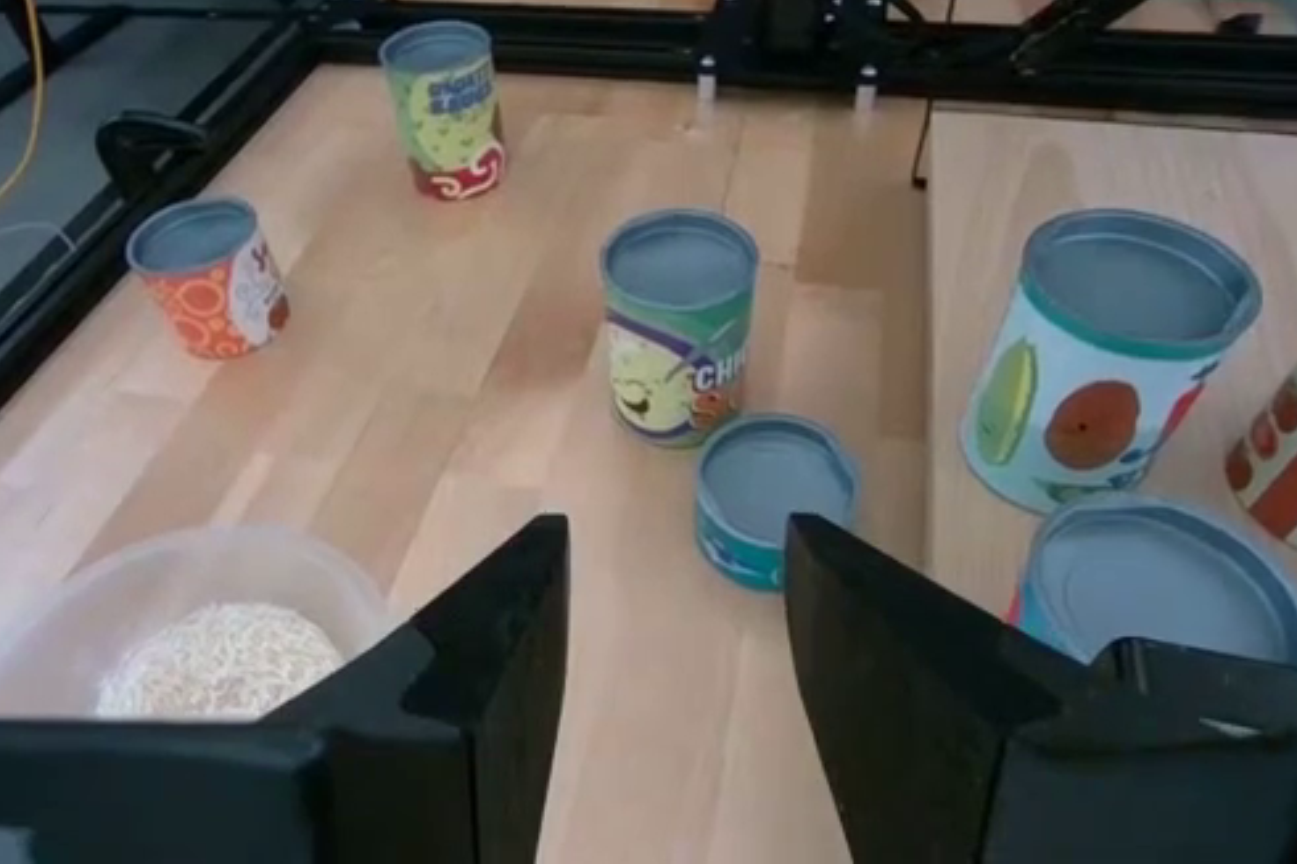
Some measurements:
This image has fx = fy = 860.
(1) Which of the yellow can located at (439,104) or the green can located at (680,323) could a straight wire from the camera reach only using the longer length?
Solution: The yellow can
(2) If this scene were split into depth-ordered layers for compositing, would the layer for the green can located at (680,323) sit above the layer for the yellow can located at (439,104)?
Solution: Yes
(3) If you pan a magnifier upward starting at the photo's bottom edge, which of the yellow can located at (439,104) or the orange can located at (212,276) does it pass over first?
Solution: The orange can
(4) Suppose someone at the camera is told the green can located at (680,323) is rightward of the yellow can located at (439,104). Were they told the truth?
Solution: Yes
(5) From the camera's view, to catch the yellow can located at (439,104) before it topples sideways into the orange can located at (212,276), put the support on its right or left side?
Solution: Left
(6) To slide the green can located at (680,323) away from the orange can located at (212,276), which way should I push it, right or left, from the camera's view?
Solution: Right
